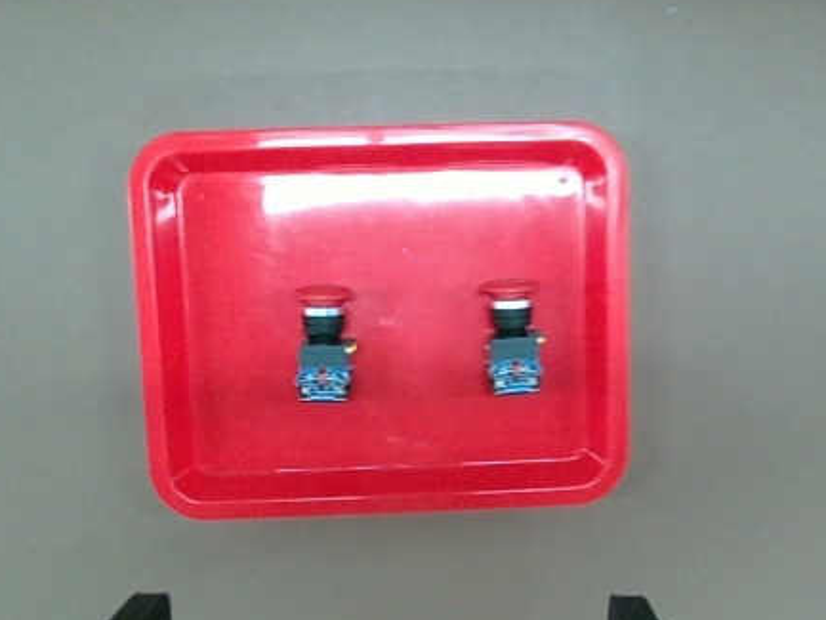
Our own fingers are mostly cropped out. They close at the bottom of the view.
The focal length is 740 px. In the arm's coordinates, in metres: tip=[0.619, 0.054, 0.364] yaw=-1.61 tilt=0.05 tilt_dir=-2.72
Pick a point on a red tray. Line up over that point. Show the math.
Red tray: pixel (401, 214)
Where the gripper would land: (413, 351)
Gap right in the image ≈ -0.007 m
Gap up in the image ≈ 0.097 m
Image right, in the arm's axes = (cos(yaw), sin(yaw)) = (cos(-1.61), sin(-1.61)) = (-0.039, -0.999)
Image up, in the arm's axes = (-sin(yaw), cos(yaw)) = (0.999, -0.039)
Move = gap right × image right + gap up × image up = -0.007 × (-0.039, -0.999) + 0.097 × (0.999, -0.039) = (0.097, 0.003) m
Goal = tip + move = (0.619, 0.054) + (0.097, 0.003) = (0.716, 0.057) m
Distance to move = √(0.097² + 0.003²) = 0.097 m
Lined up to begin with (within 0.02 m)? 0.097 ≥ 0.02, so no
